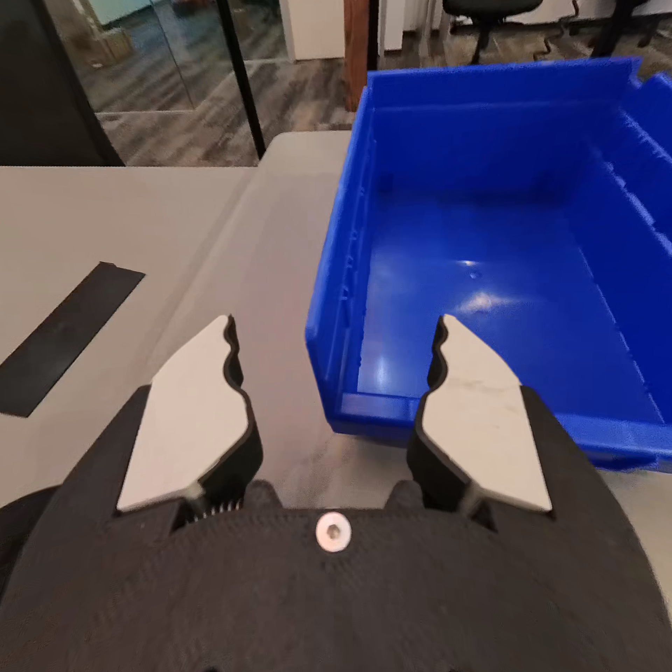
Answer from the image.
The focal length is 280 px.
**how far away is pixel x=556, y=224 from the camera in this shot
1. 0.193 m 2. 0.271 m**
2

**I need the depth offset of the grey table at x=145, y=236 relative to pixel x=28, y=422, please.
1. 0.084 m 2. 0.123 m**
2

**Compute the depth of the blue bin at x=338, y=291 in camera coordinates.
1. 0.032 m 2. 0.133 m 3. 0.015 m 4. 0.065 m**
2

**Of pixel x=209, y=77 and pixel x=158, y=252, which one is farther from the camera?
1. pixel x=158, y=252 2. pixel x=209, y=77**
2

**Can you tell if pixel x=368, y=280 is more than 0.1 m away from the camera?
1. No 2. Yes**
2

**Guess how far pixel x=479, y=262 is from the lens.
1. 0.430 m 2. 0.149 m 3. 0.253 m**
3

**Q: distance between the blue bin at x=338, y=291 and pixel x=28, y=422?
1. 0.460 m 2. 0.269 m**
2

